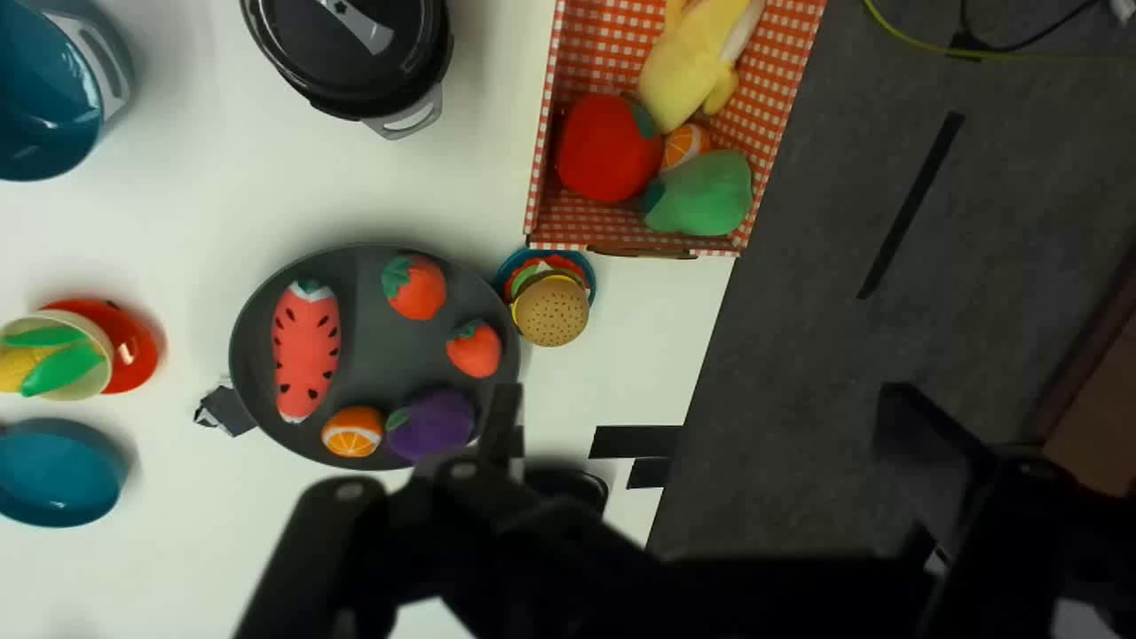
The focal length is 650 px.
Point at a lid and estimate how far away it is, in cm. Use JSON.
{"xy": [349, 47], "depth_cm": 39.4}
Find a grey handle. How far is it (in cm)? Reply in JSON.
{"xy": [431, 100], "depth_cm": 43.3}
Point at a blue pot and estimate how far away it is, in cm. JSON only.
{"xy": [57, 60], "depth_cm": 43.9}
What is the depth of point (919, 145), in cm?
152.4
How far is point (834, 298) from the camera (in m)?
1.699
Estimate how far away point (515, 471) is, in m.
0.131
